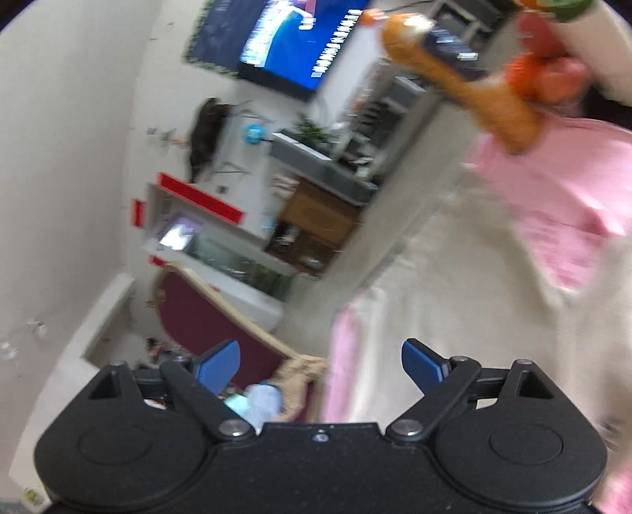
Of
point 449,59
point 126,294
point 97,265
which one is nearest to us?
point 449,59

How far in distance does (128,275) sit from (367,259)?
3.686 meters

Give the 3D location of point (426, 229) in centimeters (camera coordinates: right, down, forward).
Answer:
(19.9, -8.4, 53.4)

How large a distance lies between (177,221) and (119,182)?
2.925 ft

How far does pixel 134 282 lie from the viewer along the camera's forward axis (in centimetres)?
385.3

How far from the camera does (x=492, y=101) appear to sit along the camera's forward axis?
292mm

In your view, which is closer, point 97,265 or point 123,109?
point 123,109

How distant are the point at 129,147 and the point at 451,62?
3309 mm

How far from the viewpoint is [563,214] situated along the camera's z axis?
0.236m

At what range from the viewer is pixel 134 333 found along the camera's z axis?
15.154 ft

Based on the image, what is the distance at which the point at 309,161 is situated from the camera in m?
2.196

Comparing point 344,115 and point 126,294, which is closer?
point 344,115

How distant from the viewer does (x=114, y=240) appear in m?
3.188

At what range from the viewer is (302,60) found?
1783 millimetres

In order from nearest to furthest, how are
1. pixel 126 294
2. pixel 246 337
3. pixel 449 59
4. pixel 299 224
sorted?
pixel 449 59 → pixel 246 337 → pixel 299 224 → pixel 126 294

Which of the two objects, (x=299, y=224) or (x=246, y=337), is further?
(x=299, y=224)

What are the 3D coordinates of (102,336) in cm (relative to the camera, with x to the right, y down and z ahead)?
(-336.6, 96.5, 353.4)

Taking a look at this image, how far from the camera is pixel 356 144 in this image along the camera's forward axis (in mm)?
2142

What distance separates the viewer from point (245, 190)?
2.663 m

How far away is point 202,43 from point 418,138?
1.936 m

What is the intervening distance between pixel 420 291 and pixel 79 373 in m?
4.229

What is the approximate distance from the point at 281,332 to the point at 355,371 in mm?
2890

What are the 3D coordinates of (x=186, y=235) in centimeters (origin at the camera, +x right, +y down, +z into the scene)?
(-168.2, -46.6, 337.5)
